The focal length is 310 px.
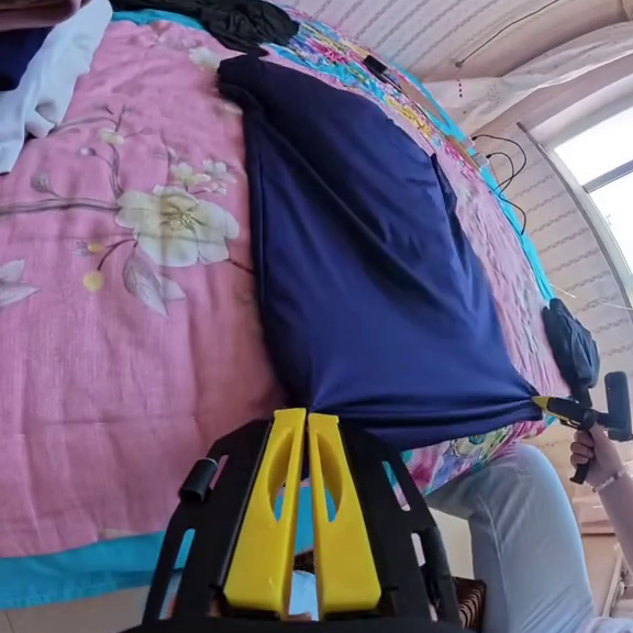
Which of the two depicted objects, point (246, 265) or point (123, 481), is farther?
point (246, 265)

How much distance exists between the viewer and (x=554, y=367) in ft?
2.243

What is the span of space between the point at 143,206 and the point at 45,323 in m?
0.115

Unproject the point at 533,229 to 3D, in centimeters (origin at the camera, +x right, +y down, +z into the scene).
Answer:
(123.9, -59.1, 157.8)

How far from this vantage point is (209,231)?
245 mm

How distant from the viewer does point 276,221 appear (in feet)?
0.913

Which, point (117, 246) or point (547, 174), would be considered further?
point (547, 174)

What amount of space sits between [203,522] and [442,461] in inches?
14.18

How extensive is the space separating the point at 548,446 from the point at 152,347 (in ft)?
6.258

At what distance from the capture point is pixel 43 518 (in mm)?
105

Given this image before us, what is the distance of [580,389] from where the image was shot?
70.9 cm

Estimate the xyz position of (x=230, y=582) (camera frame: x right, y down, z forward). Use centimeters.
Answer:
(-1.9, 5.6, 4.8)

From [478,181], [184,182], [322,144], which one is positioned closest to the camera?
[184,182]

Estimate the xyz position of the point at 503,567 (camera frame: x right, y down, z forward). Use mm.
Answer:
(292, 348, 305)

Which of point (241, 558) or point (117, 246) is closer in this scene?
point (241, 558)

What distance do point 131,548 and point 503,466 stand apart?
1.916 feet

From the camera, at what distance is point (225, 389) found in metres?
0.199

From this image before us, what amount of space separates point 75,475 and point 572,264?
6.636ft

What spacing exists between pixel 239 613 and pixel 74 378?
0.164 metres

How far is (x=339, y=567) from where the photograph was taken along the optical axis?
0.174 feet

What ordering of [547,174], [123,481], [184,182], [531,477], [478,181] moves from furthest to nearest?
[547,174]
[478,181]
[531,477]
[184,182]
[123,481]

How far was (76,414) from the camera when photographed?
138 mm

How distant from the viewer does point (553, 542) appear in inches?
11.89
